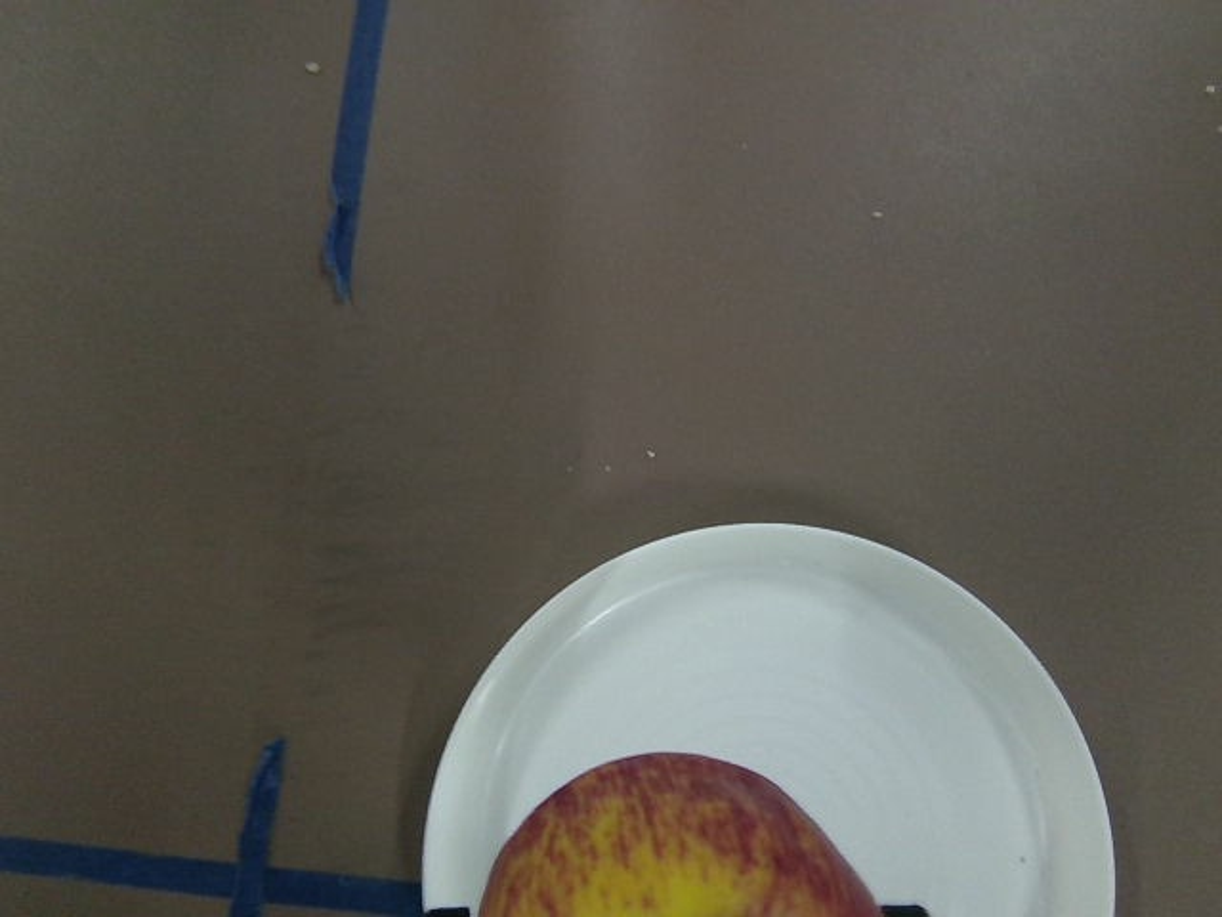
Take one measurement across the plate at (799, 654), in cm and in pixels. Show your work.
Actual size ≈ 18.1 cm
Edge pixels: (461, 714), (1076, 723)
Size in pixels = √((1076 − 461)² + (723 − 714)²) = 615 px
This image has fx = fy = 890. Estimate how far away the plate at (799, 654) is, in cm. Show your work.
Depth = focal length × actual size / size in pixels = 890 × 18.1 / 615 = 26.2 cm
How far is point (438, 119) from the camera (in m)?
0.299
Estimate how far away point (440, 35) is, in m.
0.303
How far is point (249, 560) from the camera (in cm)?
28.2
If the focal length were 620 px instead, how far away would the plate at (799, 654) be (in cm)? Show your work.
Depth = focal length × actual size / size in pixels = 620 × 18.1 / 615 = 18.2 cm
